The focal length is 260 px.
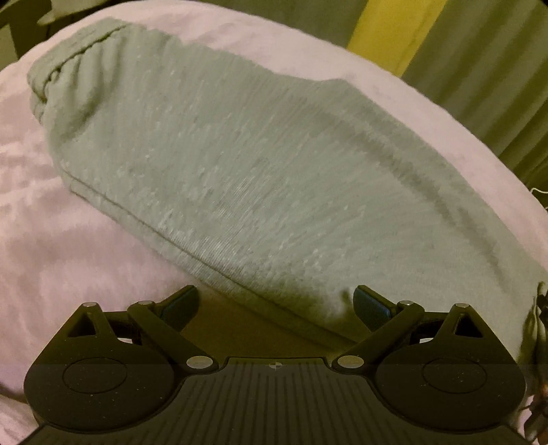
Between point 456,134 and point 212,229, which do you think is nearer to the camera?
point 212,229

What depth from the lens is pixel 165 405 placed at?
0.045 meters

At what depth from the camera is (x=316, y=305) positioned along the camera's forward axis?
0.165 metres

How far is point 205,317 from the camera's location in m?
0.153

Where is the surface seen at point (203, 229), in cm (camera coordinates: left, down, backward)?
(4.6, 0.0, -17.2)

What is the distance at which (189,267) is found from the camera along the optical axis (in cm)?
16.2

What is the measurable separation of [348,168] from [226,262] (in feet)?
0.443

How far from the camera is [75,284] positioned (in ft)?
0.466

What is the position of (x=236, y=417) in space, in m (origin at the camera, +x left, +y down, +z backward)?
(0.007, 0.039, -0.044)

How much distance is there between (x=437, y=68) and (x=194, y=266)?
4.281 feet

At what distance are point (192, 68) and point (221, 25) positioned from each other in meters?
0.206

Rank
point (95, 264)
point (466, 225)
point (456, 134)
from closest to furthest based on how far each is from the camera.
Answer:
point (95, 264) → point (466, 225) → point (456, 134)

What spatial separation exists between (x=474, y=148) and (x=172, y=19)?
0.644 metres

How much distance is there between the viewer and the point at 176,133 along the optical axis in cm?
20.1

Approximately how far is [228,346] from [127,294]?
2.96 inches

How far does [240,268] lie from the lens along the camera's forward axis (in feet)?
0.540

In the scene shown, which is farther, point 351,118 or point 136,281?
point 351,118

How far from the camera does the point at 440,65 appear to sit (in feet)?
2.660

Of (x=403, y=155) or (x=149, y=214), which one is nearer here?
(x=149, y=214)

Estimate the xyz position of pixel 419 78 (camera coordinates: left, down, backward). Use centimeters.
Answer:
(-69.7, -71.3, -91.2)

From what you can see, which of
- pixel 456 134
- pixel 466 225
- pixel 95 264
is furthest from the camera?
pixel 456 134

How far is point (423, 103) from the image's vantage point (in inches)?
15.98

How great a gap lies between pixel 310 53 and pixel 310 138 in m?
0.248
